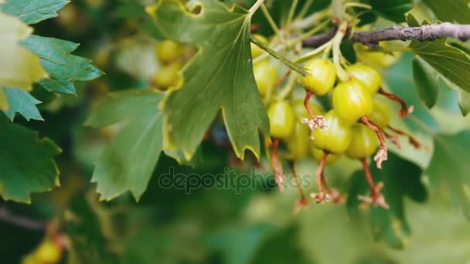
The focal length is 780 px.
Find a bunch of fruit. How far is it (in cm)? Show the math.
Location: (331, 126)
Edge pixels: (252, 55), (385, 160)
Apparent size = sqrt((385 - 252)^2 + (160 - 55)^2) = 169 px
Physical size: about 4.2 cm
Depth = focal length * physical size / apparent size = 780 * 4.2 / 169 = 19.4 cm
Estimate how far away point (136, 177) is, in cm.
19.8
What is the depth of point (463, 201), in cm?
21.3
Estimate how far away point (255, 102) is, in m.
0.185
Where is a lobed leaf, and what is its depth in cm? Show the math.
Location: (128, 142)
Edge pixels: (119, 194), (137, 89)
Apparent size = sqrt((137 - 119)^2 + (194 - 89)^2) = 107 px
Physical size: about 2.8 cm
Depth = focal length * physical size / apparent size = 780 * 2.8 / 107 = 20.4 cm
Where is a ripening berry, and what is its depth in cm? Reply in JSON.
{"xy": [352, 101], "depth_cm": 18.3}
